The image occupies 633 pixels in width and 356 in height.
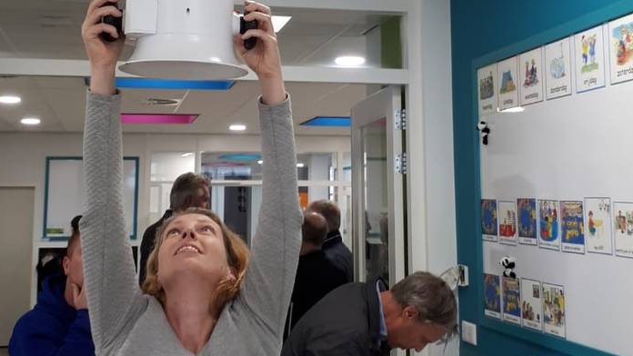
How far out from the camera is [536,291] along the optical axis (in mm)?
2175

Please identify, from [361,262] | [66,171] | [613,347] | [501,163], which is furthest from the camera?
[66,171]

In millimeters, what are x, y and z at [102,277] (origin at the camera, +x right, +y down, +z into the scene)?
(-363, 169, 1094)

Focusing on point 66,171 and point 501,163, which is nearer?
point 501,163

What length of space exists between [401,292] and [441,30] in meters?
1.28

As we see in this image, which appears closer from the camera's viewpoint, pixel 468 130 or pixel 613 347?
pixel 613 347

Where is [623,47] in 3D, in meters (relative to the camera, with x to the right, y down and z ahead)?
(0.84, -0.36, 1.77)

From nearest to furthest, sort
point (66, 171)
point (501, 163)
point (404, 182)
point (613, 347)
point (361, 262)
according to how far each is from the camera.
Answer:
1. point (613, 347)
2. point (501, 163)
3. point (404, 182)
4. point (361, 262)
5. point (66, 171)

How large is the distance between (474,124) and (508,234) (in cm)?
49

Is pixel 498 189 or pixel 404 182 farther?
pixel 404 182

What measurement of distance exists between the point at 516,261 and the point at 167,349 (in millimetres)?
1526

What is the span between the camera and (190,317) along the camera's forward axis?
1.17m

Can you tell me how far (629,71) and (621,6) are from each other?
0.18m

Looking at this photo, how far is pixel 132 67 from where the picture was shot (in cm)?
109

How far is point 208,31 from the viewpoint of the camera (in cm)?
106

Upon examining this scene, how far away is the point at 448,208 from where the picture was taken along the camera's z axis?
2766 mm

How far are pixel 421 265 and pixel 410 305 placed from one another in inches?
29.3

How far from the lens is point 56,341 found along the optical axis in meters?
1.60

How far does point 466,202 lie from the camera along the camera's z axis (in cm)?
268

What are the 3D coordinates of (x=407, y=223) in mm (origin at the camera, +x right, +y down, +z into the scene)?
(405, 203, 2868)

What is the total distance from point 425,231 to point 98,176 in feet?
6.28

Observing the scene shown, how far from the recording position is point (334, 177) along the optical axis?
31.5 ft

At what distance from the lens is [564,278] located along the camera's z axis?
204 centimetres
